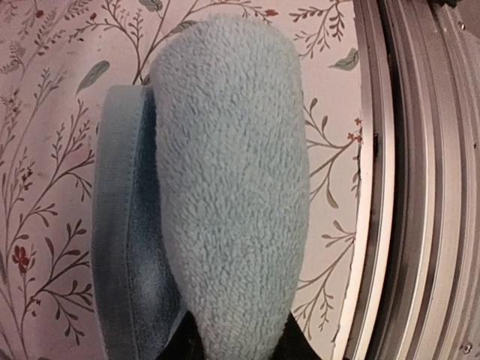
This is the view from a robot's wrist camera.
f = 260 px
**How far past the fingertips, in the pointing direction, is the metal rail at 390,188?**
6.3 centimeters

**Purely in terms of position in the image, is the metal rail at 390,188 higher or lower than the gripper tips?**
higher

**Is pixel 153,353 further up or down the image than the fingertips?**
down

